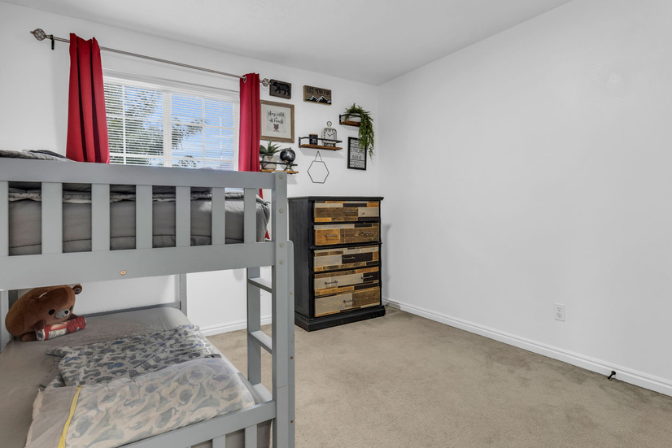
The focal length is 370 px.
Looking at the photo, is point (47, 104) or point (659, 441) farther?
point (47, 104)

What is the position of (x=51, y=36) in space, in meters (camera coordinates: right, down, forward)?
(-1.97, -1.30, 2.59)

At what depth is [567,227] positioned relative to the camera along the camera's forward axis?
98.6 inches

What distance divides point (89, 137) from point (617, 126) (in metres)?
3.51

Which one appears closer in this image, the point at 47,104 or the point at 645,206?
the point at 645,206

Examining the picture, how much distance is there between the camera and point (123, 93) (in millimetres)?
2932

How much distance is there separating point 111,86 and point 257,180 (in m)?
2.37

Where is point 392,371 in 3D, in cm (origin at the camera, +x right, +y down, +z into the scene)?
(37, 96, 242)

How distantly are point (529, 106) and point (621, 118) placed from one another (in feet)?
2.07

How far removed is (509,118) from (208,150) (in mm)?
2539

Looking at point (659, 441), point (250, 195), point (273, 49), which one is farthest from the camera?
point (273, 49)

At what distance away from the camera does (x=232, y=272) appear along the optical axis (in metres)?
3.33

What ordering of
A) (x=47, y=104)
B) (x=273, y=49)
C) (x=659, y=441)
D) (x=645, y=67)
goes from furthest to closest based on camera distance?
(x=273, y=49)
(x=47, y=104)
(x=645, y=67)
(x=659, y=441)

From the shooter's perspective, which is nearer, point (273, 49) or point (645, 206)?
point (645, 206)

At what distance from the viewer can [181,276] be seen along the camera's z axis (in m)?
2.82

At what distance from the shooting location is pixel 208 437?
47.3 inches

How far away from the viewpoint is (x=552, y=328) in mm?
2595

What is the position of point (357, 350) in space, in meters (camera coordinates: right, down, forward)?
(0.17, 0.95, 2.80)

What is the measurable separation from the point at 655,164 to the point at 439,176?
5.39 feet

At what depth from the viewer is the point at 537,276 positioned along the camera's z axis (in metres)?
2.69

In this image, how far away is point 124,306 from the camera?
2.91m

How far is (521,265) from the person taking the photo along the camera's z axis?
9.18 feet

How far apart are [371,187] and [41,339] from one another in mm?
3099
